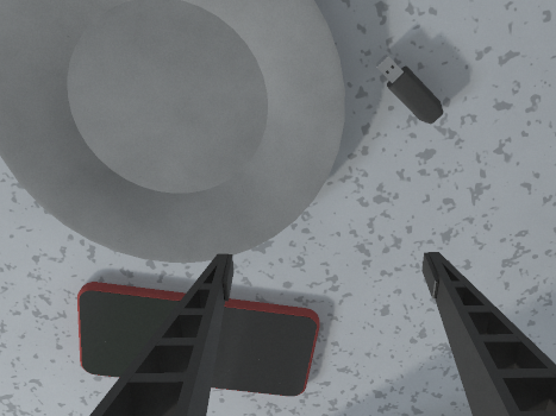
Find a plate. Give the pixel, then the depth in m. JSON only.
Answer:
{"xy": [160, 82], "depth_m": 0.266}

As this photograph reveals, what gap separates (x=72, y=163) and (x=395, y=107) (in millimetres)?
181

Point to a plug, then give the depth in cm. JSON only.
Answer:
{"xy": [411, 90], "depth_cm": 25.4}

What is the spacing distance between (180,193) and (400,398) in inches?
8.77

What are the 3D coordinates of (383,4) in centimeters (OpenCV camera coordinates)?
(5.3, -10.2, 24.7)

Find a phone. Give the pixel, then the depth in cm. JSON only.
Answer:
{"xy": [247, 344], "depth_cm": 33.9}

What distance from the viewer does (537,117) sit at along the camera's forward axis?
0.269 metres

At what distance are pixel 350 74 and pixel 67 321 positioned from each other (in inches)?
9.72

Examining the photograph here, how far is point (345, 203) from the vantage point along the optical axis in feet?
0.977

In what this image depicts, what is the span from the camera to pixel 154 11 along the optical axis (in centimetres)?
25.0

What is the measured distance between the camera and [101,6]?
0.816 ft

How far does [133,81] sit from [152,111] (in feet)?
0.059

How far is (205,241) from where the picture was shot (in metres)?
0.298

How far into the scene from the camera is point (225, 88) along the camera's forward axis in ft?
0.871

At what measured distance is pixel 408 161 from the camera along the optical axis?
11.18 inches

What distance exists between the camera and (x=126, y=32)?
25.5 cm

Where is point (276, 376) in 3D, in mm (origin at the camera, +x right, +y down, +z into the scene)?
(-1, 117, 351)
